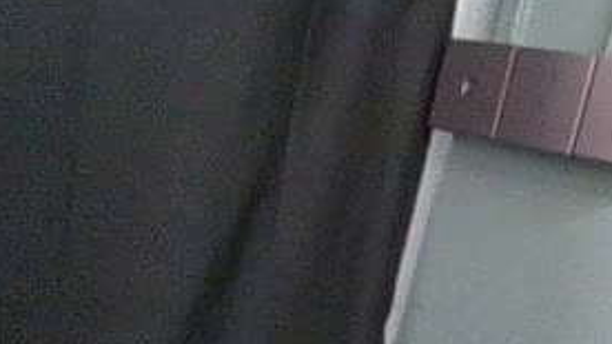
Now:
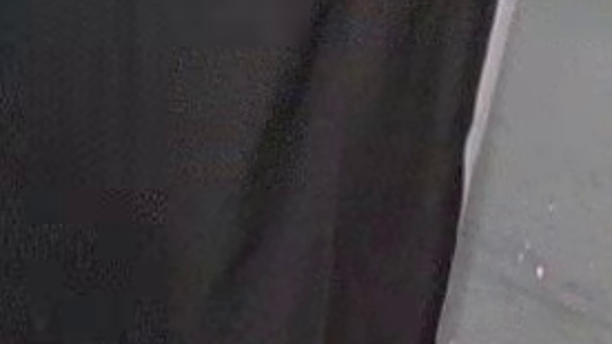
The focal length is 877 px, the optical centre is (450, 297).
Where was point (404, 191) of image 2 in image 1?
out of view
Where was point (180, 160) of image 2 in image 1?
[107, 340]
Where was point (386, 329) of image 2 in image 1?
out of view
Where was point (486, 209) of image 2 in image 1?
out of view
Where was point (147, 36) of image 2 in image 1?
[82, 223]
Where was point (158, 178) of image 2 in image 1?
out of view
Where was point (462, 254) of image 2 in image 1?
out of view
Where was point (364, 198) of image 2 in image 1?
out of view
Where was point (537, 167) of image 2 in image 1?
out of view
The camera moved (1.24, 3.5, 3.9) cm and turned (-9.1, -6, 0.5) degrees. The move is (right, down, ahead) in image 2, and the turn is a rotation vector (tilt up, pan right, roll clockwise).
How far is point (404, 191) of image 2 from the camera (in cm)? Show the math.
In image 1: out of view, so can't triangulate
Estimated depth ≈ 85.4 cm
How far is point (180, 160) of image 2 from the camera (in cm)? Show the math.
In image 1: (107, 340)
Lens distortion: small
Corrected for the turn = (107, 340) rotated by (9.1, 6, -0.5) degrees = (208, 204)
Parallax in y = 204 − 160 = 44 px
Pixels from centre = 204 − 297 = -93 px
Depth = (focal length × move down − pixels from centre × move ahead) ÷ parallax = (877 × 3.5 − (-93) × 3.9) ÷ 44 = (3069.5 − (-362.7)) ÷ 44 = 3432.2 ÷ 44 = 78.0 cm
